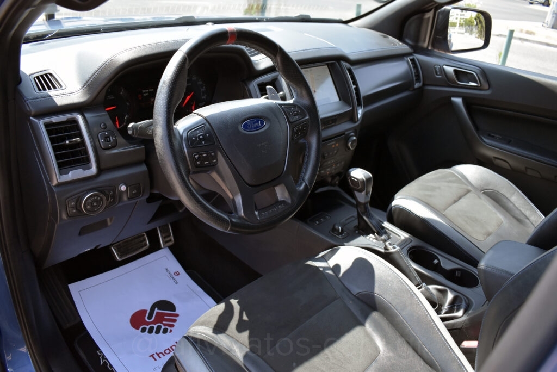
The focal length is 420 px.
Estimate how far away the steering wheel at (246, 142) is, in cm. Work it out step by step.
Opposite edges: (235, 27), (235, 233)
Actual size ≈ 38.8 cm
Size in the image = 233 − 27 = 206 px
Distance = focal length × actual size ÷ size in the image = 420 × 38.8 ÷ 206 = 79.1 cm
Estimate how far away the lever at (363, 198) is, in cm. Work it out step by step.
Opposite edges: (357, 167), (379, 240)
Actual size ≈ 20.0 cm
Size in the image = √((379 − 357)² + (240 − 167)²) = 76 px
Distance = focal length × actual size ÷ size in the image = 420 × 20.0 ÷ 76 = 110.5 cm
